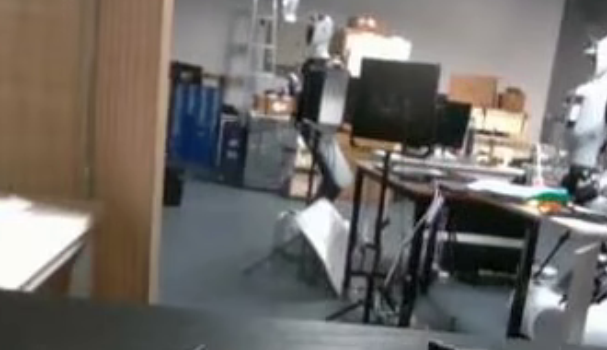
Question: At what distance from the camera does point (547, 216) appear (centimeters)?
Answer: 175.7 cm

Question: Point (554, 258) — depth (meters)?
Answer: 3.420 m

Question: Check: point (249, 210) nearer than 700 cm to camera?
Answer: yes

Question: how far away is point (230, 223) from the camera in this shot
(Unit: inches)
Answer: 189.3 in

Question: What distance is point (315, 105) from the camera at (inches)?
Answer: 126.0 in

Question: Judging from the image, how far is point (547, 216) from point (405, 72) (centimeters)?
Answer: 84.1 cm

